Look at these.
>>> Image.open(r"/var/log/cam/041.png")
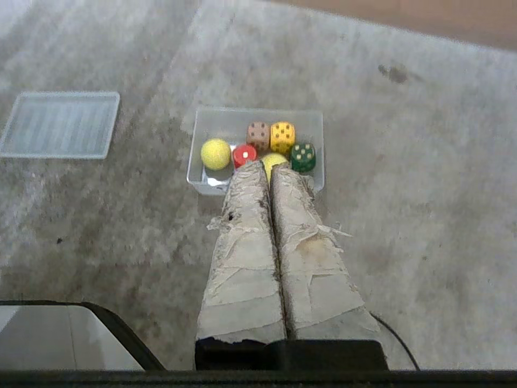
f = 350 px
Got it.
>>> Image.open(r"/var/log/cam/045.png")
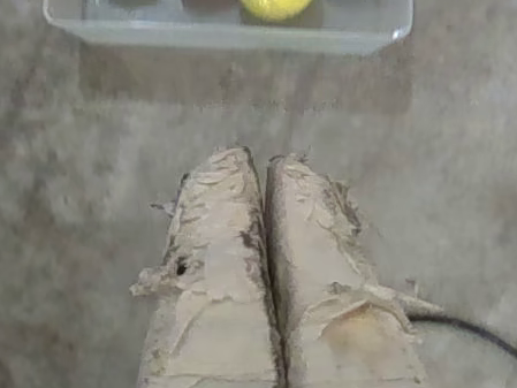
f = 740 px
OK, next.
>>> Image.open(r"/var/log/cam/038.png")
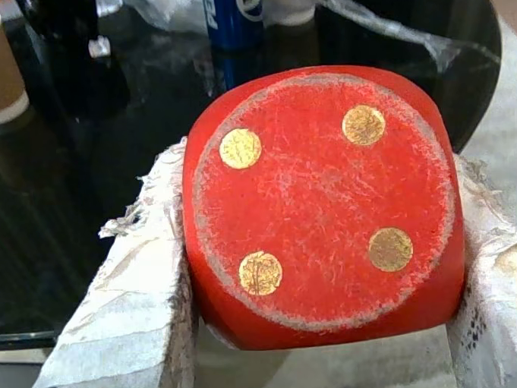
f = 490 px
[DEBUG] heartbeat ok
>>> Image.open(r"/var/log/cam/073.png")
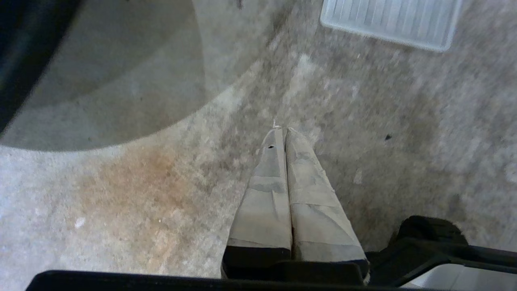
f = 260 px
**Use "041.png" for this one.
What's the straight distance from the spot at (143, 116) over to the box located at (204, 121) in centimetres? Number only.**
15.5

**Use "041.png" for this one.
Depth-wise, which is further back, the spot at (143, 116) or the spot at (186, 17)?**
spot at (186, 17)

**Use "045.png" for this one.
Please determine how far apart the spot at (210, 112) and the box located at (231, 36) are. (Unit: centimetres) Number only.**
7.2

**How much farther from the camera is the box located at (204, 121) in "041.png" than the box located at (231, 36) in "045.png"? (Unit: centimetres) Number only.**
24.0

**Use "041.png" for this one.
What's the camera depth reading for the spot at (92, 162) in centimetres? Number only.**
77.4

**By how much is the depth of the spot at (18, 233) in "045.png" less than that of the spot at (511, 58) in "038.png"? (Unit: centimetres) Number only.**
62.6

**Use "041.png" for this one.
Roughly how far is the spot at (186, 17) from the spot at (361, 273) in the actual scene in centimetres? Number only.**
81.2

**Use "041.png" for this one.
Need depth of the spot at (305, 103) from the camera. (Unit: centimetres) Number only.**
83.5

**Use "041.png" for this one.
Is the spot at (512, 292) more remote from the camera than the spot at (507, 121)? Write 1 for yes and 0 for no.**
0

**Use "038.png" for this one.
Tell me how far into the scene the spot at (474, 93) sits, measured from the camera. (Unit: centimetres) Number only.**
47.9

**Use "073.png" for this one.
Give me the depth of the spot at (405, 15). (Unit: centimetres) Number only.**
53.6

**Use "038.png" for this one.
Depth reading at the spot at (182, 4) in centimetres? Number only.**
56.8

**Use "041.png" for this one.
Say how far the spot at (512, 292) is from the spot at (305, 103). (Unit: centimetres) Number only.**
57.1

